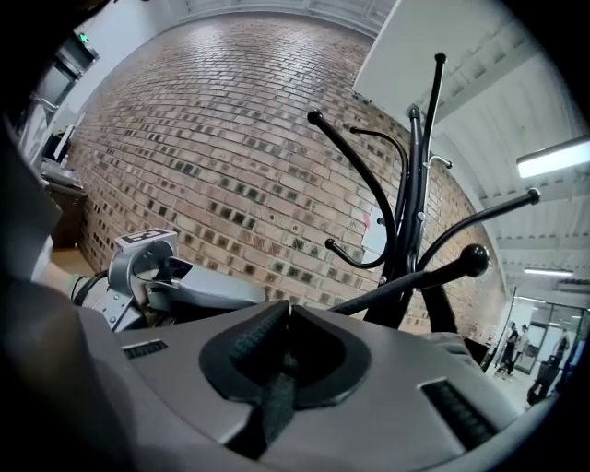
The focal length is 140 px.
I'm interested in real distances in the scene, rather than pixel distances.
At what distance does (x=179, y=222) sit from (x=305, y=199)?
1.958ft

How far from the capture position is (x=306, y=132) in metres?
0.626

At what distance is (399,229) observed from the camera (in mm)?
173

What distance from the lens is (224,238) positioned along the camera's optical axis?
56.6 centimetres

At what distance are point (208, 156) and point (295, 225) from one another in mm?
543

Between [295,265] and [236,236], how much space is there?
0.926 feet

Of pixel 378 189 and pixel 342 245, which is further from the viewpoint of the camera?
pixel 342 245

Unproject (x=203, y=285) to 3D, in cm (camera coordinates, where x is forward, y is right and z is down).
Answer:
(9.7, -7.1, 4.2)

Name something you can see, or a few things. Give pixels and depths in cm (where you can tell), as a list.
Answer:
- black coat stand (413,174): 17.8 cm
- dark fabric strip (275,406)

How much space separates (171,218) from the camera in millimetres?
540

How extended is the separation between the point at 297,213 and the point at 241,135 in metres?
0.490

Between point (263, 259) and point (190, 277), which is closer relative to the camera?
point (190, 277)

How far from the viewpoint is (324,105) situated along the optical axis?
2.127 ft

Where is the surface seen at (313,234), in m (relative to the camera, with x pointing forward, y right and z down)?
(0.607, 0.098, 0.005)

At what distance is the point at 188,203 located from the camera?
0.553 meters

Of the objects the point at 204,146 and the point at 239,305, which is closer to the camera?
the point at 239,305

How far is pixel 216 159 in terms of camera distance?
0.575 m

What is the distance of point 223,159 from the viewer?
1.895 ft
